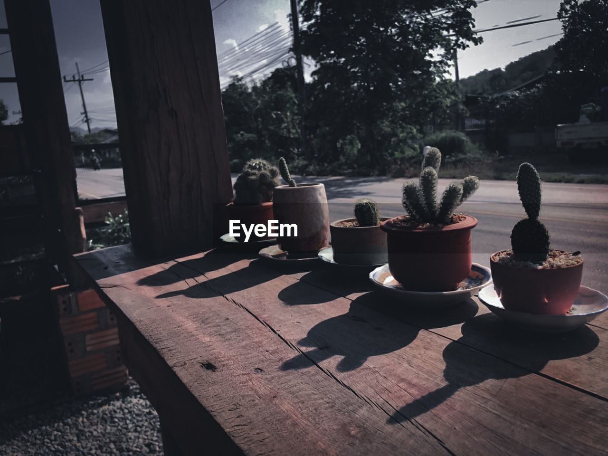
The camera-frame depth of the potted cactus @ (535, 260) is 77.4 centimeters.
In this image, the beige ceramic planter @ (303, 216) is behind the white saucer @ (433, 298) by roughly 30.8 centimeters.
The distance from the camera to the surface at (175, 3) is 132.0 centimeters.
